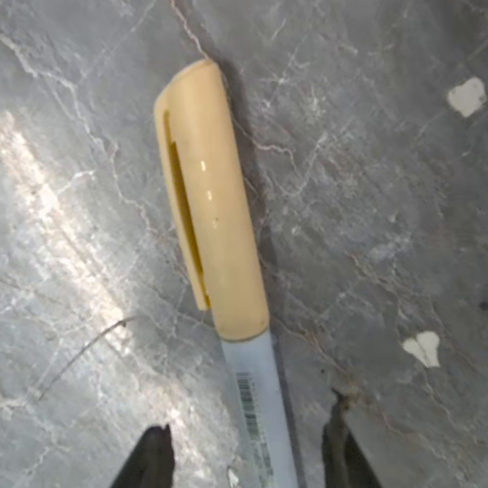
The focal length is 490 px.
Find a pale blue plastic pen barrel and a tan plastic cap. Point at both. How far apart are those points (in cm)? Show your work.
Pale blue plastic pen barrel: at (265, 433), depth ≈ 11.7 cm
Tan plastic cap: at (193, 123), depth ≈ 10.3 cm
Gap across the image ≈ 7.0 cm
Depth gap = 11.7 − 10.3 = 1.4 cm
Total distance = √(gap across the image² + depth gap²) = √(7.0² + 1.4²) = 7.1 cm
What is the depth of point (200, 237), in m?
0.109
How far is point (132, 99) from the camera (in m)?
0.113
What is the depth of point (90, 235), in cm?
11.7
